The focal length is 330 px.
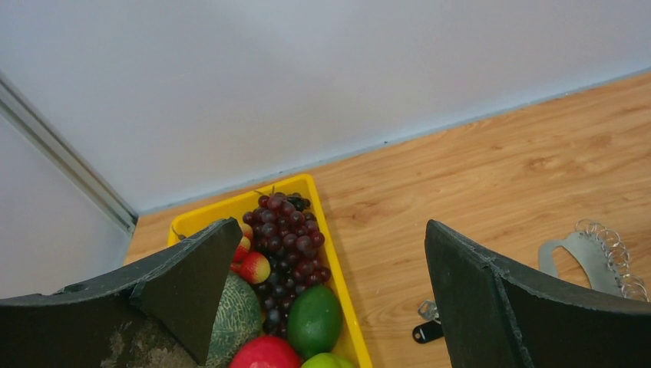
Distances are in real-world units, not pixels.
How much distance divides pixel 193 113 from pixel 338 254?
0.351m

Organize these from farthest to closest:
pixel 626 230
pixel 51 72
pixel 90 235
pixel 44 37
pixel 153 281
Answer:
pixel 90 235 > pixel 51 72 > pixel 44 37 > pixel 626 230 > pixel 153 281

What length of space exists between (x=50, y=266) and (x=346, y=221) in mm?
461

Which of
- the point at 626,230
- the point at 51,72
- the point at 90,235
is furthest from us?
the point at 90,235

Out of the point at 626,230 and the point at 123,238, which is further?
the point at 123,238

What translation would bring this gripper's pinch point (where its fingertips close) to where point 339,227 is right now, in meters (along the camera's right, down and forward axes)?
(0.015, 0.048, 0.395)

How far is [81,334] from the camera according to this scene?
5.8 cm

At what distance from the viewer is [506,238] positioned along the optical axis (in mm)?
464

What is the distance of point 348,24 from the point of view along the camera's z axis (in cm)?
52.2

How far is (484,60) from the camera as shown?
23.69 inches

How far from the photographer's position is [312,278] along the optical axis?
1.405 feet

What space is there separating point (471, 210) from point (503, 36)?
31.8 centimetres

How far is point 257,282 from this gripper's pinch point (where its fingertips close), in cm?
30.4

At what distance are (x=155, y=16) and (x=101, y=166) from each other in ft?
1.020

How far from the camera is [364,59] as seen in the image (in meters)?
0.564

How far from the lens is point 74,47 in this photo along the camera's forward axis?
1.574ft

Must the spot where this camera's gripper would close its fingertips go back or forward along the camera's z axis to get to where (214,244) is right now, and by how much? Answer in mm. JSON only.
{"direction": "back", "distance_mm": 28}

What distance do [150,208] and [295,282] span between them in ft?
1.440

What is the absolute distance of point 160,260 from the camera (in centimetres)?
9.4

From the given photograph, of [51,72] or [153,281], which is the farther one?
[51,72]

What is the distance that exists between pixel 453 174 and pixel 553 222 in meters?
0.166

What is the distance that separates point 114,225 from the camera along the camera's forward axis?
66.2 centimetres

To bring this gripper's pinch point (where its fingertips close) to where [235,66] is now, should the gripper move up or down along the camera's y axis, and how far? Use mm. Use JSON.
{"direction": "up", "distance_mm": 214}

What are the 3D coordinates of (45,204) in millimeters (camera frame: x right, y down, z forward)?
(-457, 28, 525)

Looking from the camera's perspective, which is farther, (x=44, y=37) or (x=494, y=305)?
(x=44, y=37)

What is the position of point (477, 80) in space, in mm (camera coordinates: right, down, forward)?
(278, -202, 627)

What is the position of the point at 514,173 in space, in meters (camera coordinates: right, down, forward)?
(0.301, -0.022, 0.543)
